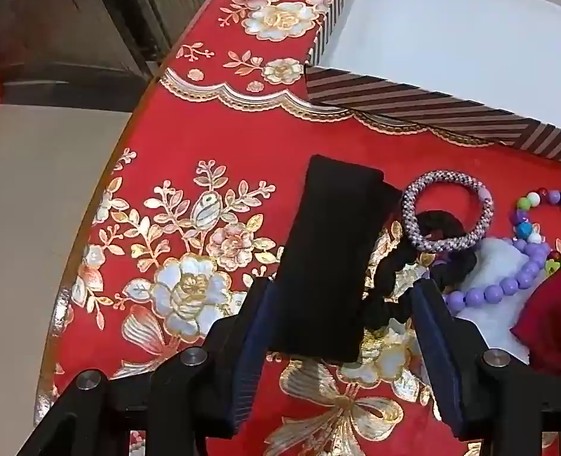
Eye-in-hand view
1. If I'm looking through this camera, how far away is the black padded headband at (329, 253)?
around 0.178 m
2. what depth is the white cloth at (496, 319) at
around 0.146 m
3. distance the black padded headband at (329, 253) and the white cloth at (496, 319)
around 0.088 m
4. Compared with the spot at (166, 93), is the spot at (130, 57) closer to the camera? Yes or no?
no
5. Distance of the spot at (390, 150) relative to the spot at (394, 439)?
around 0.175 m
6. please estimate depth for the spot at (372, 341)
around 0.186 m
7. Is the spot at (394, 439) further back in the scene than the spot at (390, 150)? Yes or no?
no
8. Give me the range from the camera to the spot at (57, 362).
around 0.206 m
